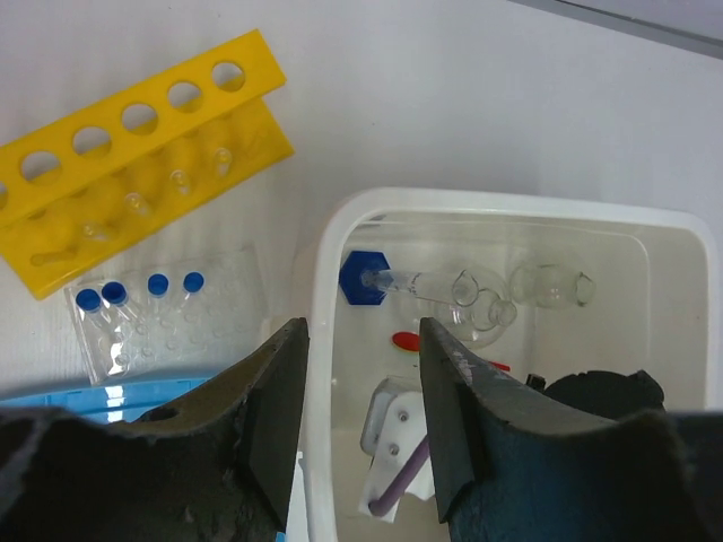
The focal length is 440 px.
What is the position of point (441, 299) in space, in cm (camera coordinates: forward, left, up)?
(42.3, -7.0, -2.8)

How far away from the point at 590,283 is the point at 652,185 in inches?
9.58

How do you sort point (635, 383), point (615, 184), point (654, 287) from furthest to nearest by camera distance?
point (615, 184) > point (654, 287) > point (635, 383)

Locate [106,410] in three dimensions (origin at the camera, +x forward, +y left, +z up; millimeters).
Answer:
(346, 208, -111)

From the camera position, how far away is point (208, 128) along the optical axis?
36.2 centimetres

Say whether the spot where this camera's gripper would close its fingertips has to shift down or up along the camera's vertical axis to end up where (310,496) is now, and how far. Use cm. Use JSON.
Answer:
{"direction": "down", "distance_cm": 10.4}

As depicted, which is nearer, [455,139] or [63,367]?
[63,367]

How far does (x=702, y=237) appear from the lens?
0.339 meters

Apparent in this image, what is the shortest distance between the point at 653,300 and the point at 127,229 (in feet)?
1.464

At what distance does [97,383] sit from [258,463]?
0.333 m

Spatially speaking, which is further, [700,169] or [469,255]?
[700,169]

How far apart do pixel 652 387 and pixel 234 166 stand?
330mm

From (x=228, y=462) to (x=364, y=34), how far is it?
0.439 meters

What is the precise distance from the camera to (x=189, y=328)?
37.4 cm

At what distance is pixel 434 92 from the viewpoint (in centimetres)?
45.0

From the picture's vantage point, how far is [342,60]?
1.360ft

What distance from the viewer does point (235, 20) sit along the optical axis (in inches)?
14.90

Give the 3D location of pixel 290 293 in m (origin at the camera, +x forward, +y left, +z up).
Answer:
(0.405, 0.071, -0.021)

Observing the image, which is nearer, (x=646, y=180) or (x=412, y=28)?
(x=412, y=28)

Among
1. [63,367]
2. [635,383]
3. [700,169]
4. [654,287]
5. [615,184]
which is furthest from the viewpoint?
[700,169]

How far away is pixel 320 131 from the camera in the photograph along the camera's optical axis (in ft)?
1.343

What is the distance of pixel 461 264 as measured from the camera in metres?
0.464

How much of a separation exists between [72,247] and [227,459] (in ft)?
1.120

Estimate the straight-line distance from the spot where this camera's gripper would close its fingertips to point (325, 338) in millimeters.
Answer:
89

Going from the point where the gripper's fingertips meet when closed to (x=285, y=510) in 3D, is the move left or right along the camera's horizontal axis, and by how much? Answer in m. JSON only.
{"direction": "left", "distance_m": 0.018}

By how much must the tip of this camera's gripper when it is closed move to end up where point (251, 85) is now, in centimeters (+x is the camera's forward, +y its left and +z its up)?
(14.9, 7.7, 14.5)

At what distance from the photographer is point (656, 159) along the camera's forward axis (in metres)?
0.571
